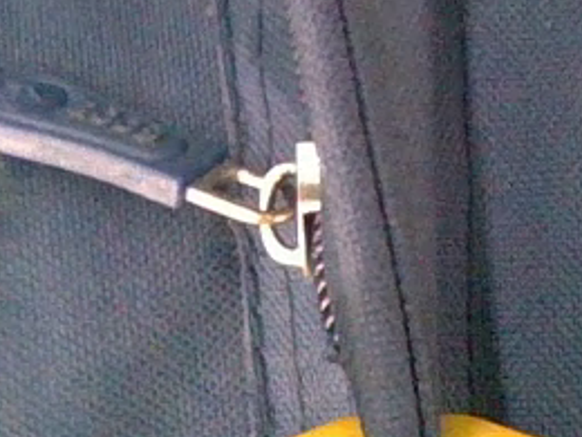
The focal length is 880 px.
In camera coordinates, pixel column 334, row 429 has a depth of 88 millimetres.
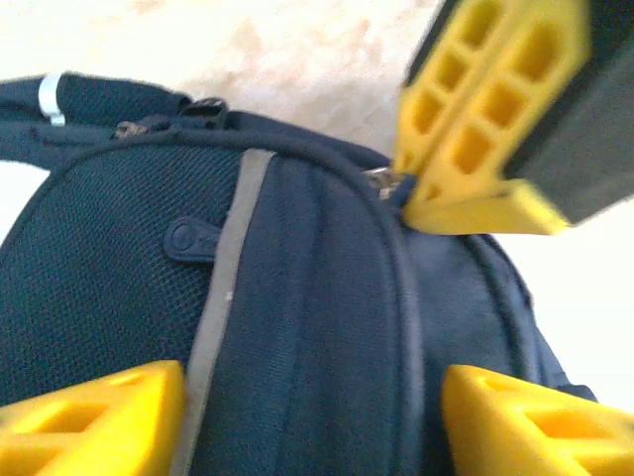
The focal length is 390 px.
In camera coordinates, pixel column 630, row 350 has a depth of 197 millimetres.
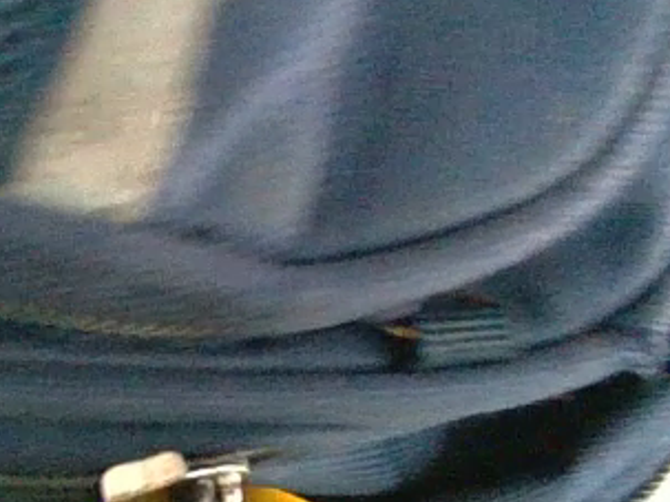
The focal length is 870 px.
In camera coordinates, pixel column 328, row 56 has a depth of 75 millimetres.
